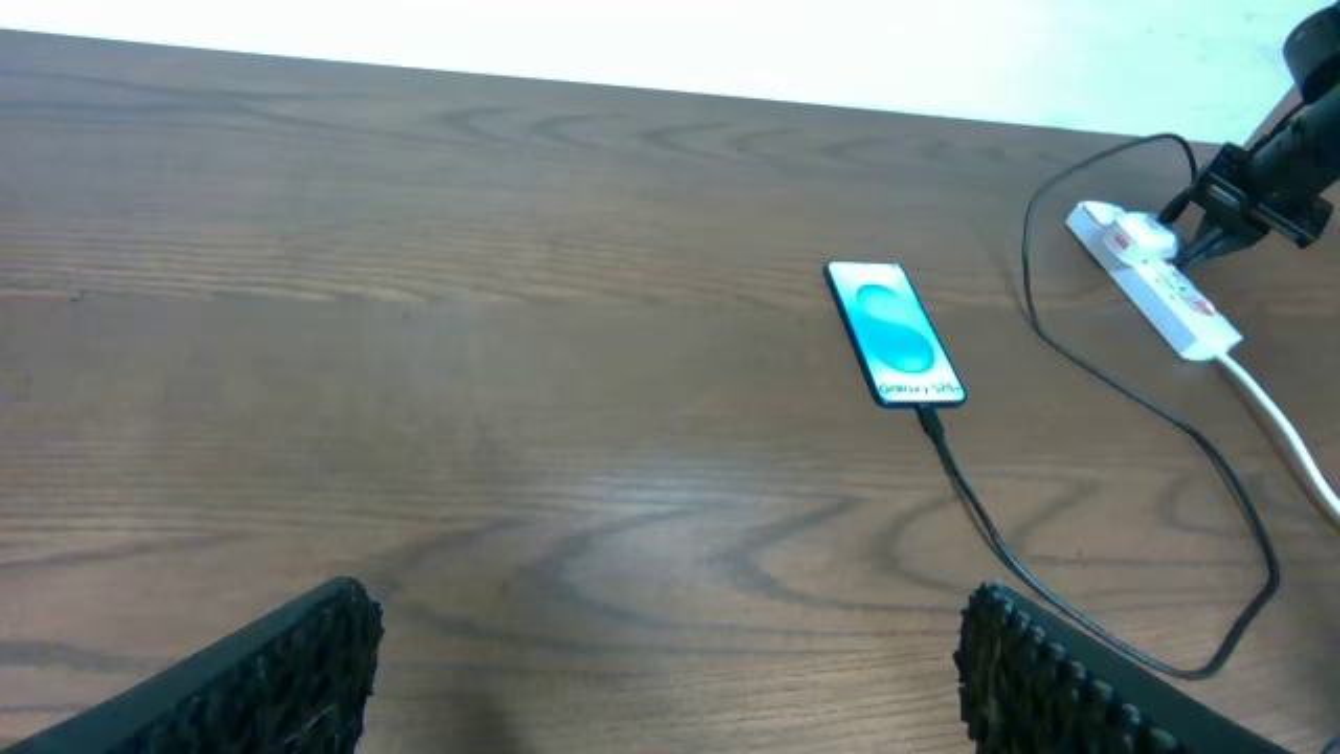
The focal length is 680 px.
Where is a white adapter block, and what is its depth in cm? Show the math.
Location: (1123, 237)
Edges: (1096, 202), (1225, 351)
Size in the image = √((1225 - 1096)² + (351 - 202)²) = 197 px
Physical size ≈ 18.1 cm
Depth = focal length · physical size / size in the image = 680 · 18.1 / 197 = 62.5 cm
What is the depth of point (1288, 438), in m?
0.556
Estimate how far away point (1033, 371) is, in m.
0.561
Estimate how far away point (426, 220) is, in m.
0.546
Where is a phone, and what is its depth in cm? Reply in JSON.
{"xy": [913, 380], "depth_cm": 51.8}
